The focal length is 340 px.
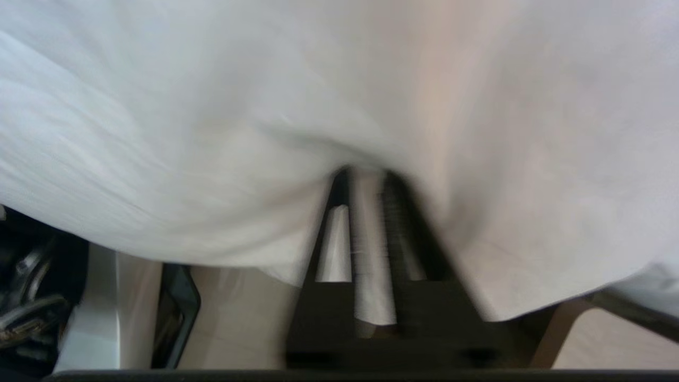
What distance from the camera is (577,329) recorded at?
0.265 m

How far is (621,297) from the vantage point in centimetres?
28.9

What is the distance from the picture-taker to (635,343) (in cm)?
27.6
